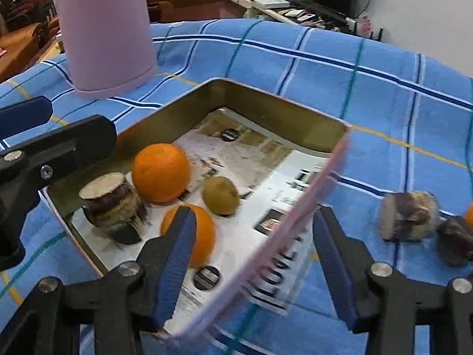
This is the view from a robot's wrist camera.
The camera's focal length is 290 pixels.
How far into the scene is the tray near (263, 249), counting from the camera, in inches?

The camera sees the tray near (263, 249) at a depth of 5.6 inches.

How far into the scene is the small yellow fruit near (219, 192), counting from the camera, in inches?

The camera sees the small yellow fruit near (219, 192) at a depth of 7.8 inches.

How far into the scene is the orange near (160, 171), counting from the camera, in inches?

The camera sees the orange near (160, 171) at a depth of 7.9 inches.

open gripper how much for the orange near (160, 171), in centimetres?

The orange near (160, 171) is approximately 4.5 centimetres in width.

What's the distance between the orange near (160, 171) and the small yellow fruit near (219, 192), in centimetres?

As the crow flies, the orange near (160, 171) to the small yellow fruit near (219, 192) is 4.7 centimetres.

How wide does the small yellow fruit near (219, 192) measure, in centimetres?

The small yellow fruit near (219, 192) is approximately 2.6 centimetres in width.

